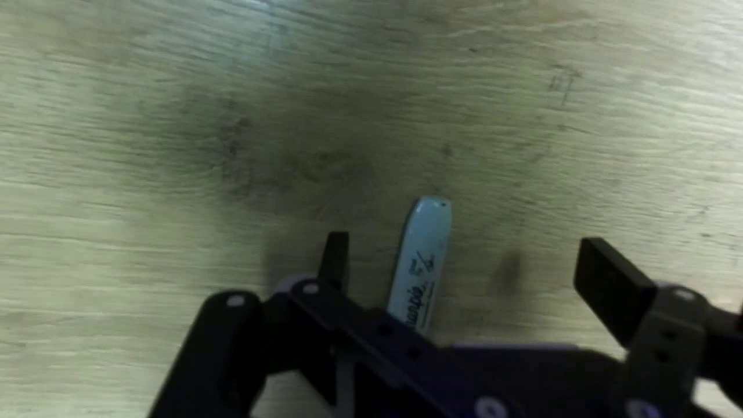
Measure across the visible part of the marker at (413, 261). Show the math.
Actual span ≈ 2.2 cm
Opposite edges: (397, 257), (442, 268)
Span in the image = √((442 − 397)² + (268 − 257)²) = 46 px
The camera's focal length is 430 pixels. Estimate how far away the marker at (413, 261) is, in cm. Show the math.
Distance = focal length × actual span / span in the image = 430 × 2.2 / 46 = 20.6 cm
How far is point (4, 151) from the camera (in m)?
0.157
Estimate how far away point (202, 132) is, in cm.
16.7
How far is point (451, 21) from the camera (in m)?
0.170
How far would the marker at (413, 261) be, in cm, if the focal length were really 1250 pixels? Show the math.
Distance = focal length × actual span / span in the image = 1250 × 2.2 / 46 = 59.8 cm
